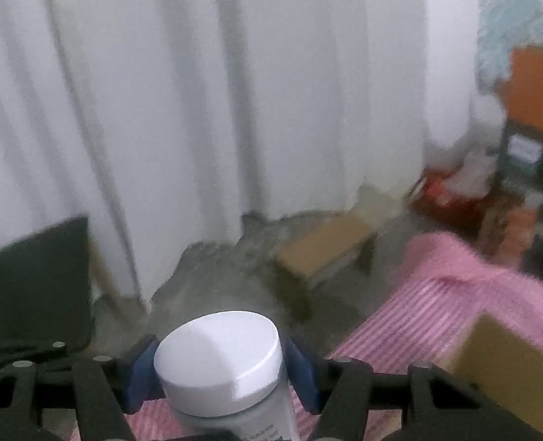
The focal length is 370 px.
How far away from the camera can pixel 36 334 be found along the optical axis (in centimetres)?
48.7

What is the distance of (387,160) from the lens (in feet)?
4.55

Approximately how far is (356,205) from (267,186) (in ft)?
1.27

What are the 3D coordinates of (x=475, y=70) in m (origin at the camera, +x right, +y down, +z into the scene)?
(0.923, -0.677, 1.356)

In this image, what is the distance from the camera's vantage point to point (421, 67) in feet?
3.61

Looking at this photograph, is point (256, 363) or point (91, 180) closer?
point (256, 363)

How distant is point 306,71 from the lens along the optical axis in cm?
110.5

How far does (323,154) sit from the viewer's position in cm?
128.4

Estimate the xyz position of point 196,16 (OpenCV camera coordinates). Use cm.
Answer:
(-17.8, -54.2, 84.6)

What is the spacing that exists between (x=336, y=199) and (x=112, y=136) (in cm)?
84.7

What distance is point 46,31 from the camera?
0.63m

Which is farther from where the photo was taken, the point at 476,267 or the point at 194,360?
the point at 476,267

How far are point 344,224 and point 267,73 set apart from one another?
49.0cm

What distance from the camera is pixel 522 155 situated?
2.773 ft

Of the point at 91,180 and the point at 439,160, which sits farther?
the point at 439,160

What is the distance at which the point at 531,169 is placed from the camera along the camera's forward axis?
0.84m

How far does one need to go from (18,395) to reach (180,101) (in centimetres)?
95.9

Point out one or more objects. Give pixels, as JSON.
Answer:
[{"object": "wide white cap", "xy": [218, 362]}, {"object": "brown cardboard box", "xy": [530, 391]}]
